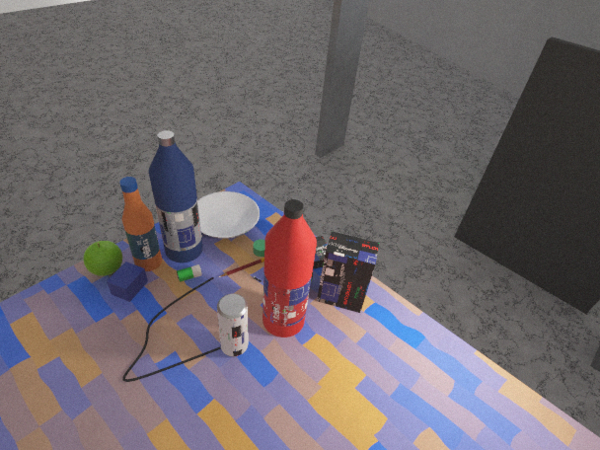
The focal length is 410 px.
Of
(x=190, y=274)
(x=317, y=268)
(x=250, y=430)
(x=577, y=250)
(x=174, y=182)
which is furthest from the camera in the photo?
(x=577, y=250)

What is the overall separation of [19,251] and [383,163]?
2.00 m

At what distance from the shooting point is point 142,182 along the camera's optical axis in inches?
88.31

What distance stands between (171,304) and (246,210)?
1.078ft

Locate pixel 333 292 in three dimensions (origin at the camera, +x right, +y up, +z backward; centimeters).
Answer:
(6.9, -14.2, -86.0)

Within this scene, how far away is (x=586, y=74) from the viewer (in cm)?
141.9

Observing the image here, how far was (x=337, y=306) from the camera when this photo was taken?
0.89 m

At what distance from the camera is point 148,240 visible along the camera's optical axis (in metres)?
0.86

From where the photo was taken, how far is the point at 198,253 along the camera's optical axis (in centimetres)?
95.6

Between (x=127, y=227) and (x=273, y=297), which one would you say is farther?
(x=127, y=227)

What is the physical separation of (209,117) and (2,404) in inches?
93.53

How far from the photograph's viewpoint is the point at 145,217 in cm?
82.8

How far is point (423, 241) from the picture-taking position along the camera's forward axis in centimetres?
207.6

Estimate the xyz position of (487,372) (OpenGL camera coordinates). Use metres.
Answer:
(0.367, -0.288, -0.803)

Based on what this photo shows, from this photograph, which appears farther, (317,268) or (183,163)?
(317,268)

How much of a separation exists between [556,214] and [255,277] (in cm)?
140.9

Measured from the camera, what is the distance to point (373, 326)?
860 millimetres
